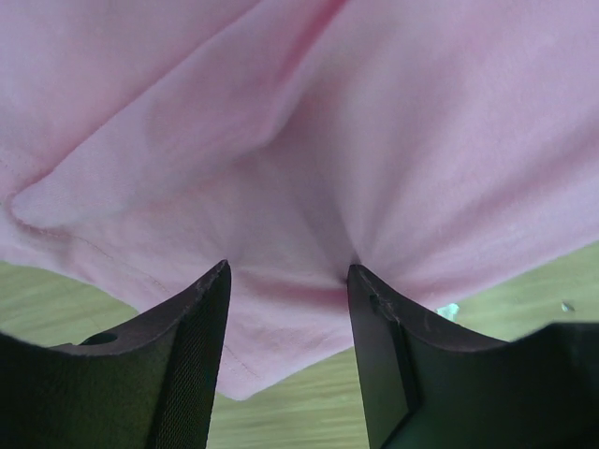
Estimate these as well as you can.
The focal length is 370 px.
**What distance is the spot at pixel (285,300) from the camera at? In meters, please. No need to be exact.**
Close to 0.17 m.

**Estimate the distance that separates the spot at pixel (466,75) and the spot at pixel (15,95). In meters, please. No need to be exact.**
Close to 0.15 m.

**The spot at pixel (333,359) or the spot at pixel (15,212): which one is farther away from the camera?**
the spot at pixel (333,359)

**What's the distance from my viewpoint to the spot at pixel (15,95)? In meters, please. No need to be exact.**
That's 0.13 m.

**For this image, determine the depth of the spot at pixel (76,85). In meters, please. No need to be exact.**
It's 0.13 m away.

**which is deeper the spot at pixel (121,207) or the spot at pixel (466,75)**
The spot at pixel (121,207) is more distant.

